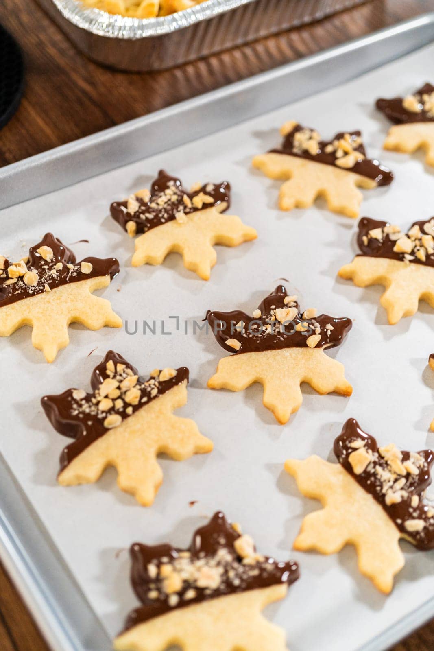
Q: Checking: how far is the maple leaf shaped cookie at <124, 427> from my camera right now (inches)? Answer in a sentence.
A: The depth is 19.2 inches.
Q: Checking: how far is pixel <250, 551> from my camera right now (inches)? Answer in a sentence.
A: The depth is 17.8 inches.
Q: Checking: how far is pixel <95, 33> from my camera right now (inches)? Answer in a sentence.
A: The depth is 23.2 inches.
Q: Checking: how far is pixel <22, 155> from my camera right now (inches)? Answer in a sentence.
A: The depth is 22.7 inches.
Q: Checking: how far is pixel <110, 366> from my camera right now (inches)? Answer in a sentence.
A: The depth is 19.6 inches.
